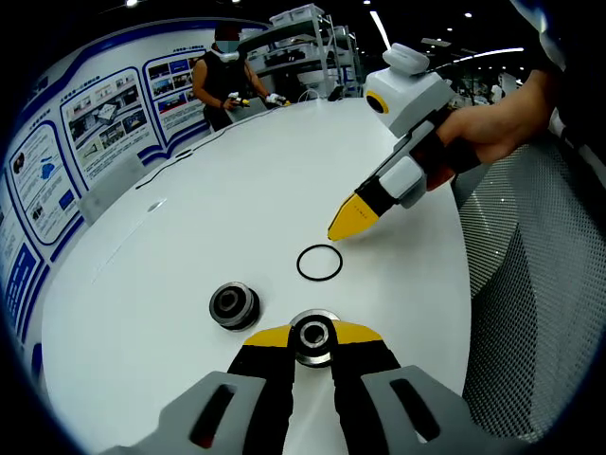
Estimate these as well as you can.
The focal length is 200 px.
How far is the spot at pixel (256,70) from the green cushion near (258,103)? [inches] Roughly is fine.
This photo doesn't show any green cushion.
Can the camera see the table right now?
yes
